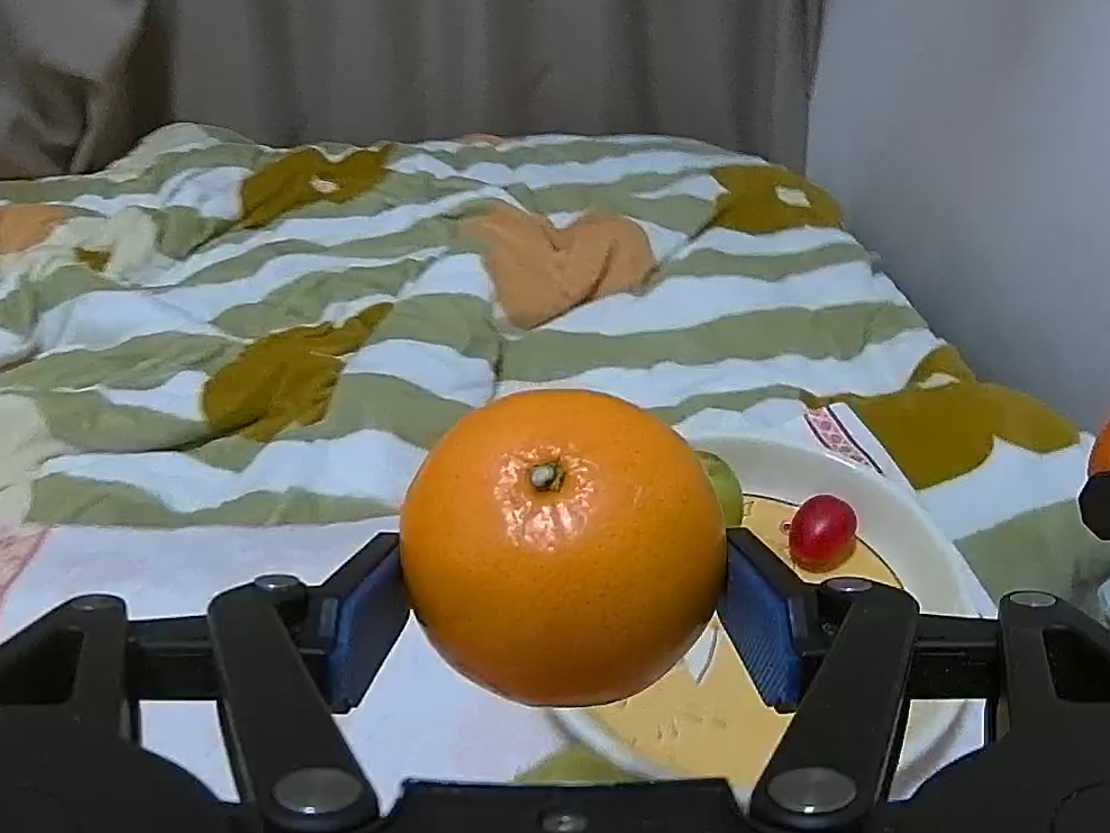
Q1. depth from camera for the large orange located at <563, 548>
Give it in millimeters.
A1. 123

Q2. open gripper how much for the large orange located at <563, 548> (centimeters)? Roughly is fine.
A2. 5

